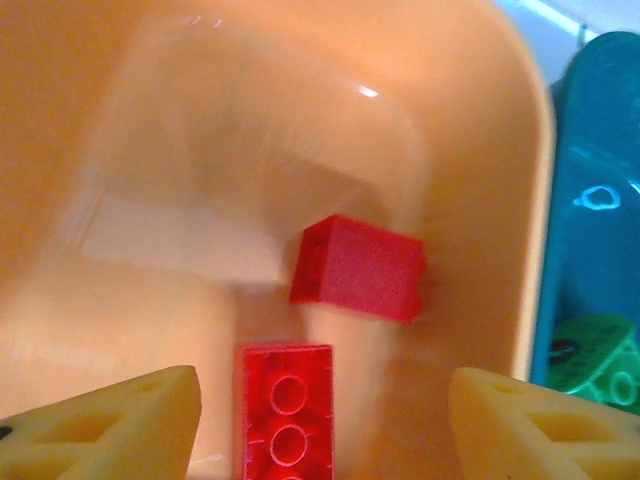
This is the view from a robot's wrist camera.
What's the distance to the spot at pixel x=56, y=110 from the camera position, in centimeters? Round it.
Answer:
The camera is 12 cm from the spot at pixel x=56, y=110.
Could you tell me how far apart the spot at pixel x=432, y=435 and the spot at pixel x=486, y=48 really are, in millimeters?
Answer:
I get 142 mm.
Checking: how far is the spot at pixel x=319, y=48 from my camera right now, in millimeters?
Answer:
Somewhere near 171 mm.
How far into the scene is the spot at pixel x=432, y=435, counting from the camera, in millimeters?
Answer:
Depth: 135 mm.
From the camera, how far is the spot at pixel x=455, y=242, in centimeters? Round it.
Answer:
I'd estimate 16 cm.
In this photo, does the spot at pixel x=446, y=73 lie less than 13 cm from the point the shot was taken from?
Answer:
No
